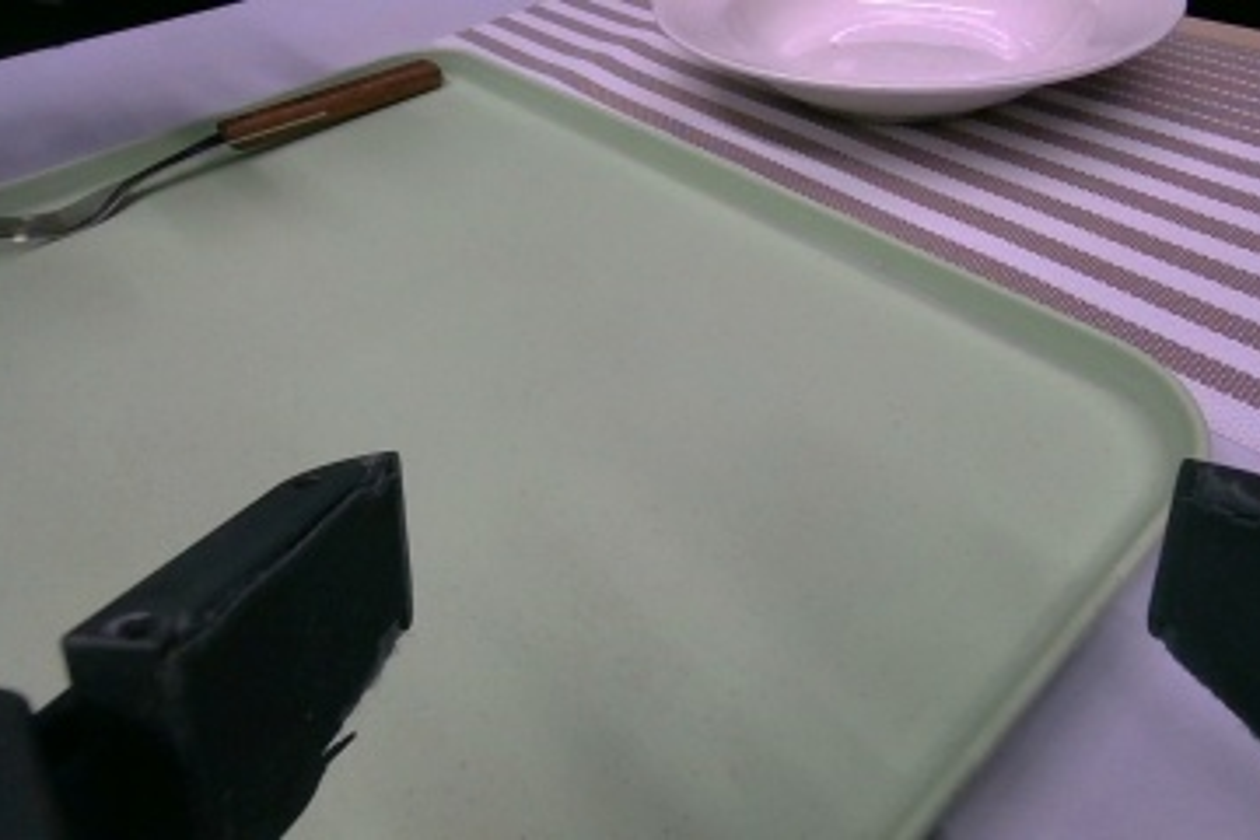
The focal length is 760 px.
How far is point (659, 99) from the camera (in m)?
0.33
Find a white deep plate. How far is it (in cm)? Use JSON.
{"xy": [887, 61], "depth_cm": 32.7}
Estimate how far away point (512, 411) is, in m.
0.20
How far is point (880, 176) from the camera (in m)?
0.27
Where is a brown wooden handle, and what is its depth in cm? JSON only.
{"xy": [302, 113], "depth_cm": 32.6}
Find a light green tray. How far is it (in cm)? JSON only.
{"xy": [789, 470], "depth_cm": 17.8}
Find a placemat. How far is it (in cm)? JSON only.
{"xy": [1195, 197], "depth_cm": 24.9}
